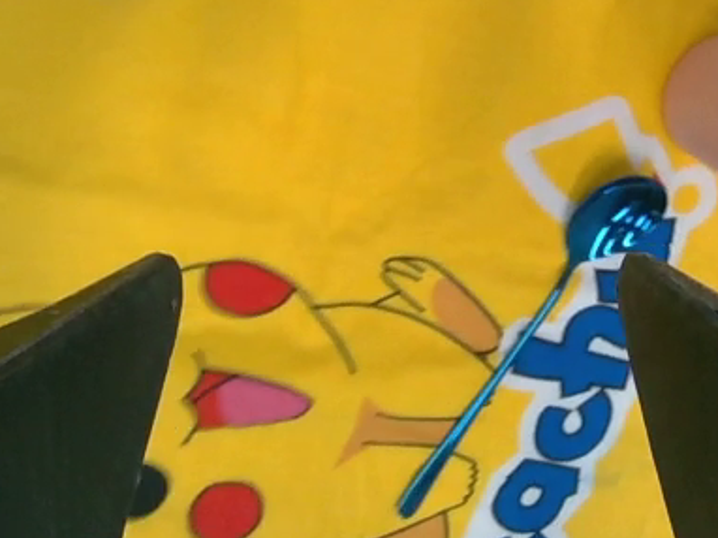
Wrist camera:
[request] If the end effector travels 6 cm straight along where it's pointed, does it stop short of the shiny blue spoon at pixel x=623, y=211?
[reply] Yep.
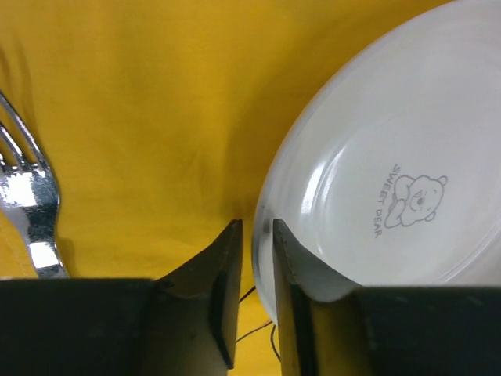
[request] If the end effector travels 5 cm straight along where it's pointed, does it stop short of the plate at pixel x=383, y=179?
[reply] Nope.
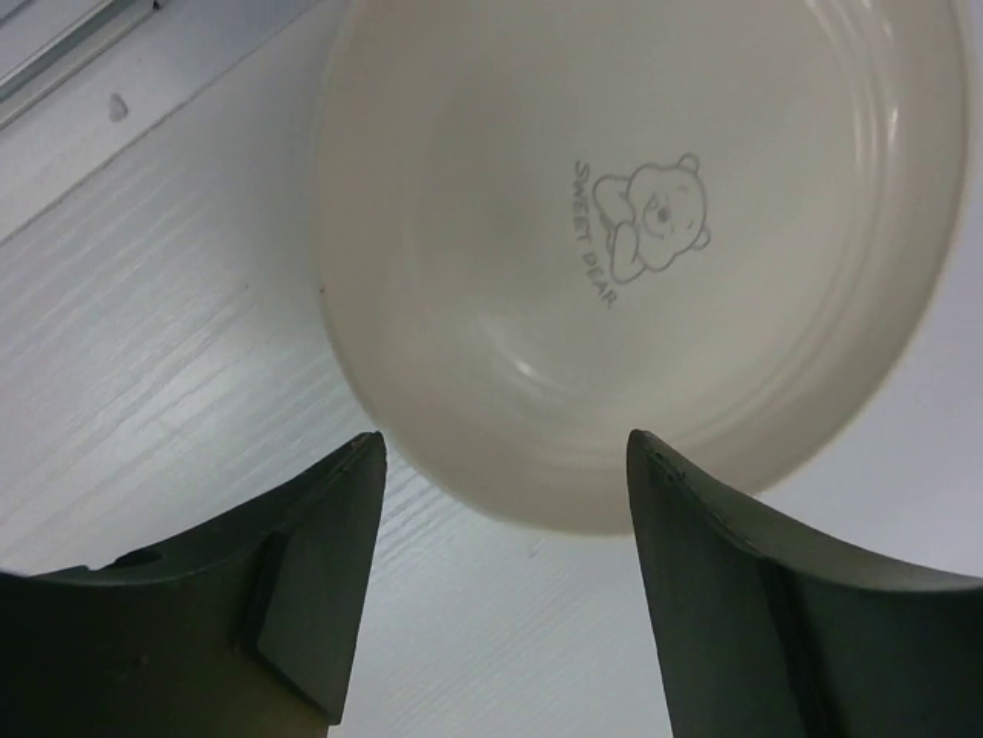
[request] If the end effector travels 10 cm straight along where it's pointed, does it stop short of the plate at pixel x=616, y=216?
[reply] Nope.
